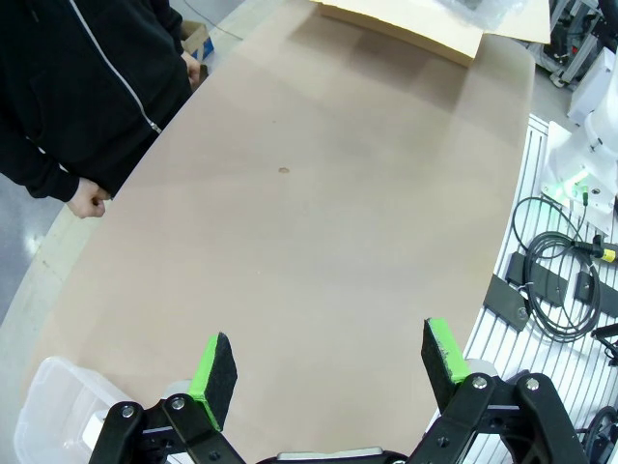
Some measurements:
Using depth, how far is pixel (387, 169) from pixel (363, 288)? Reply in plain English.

The 3D distance between pixel (387, 169) and pixel (363, 288) comes to 19.1 centimeters.

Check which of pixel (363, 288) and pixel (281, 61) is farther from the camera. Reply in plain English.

Of the pair pixel (363, 288) and pixel (281, 61), the one farther out is pixel (281, 61).

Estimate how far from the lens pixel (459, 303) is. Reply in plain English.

The camera sees pixel (459, 303) at a depth of 46.0 centimeters.

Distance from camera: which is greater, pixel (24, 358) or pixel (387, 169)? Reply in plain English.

Between pixel (24, 358) and pixel (387, 169), the object deeper in the scene is pixel (24, 358).

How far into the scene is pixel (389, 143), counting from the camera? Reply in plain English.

The camera sees pixel (389, 143) at a depth of 54.7 centimeters.

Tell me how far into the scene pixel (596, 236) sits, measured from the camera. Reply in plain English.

Pixel (596, 236) is at a depth of 59.5 centimeters.

